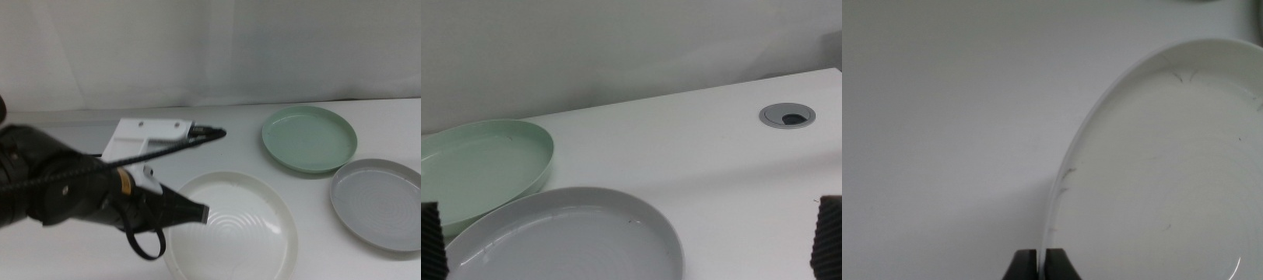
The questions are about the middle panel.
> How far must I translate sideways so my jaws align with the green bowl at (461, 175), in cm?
left: 17.0 centimeters
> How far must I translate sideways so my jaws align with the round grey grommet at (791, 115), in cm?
right: 18.6 centimeters
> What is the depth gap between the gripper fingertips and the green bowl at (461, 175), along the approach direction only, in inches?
13.7 inches
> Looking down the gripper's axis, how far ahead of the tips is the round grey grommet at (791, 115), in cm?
38.6 centimeters
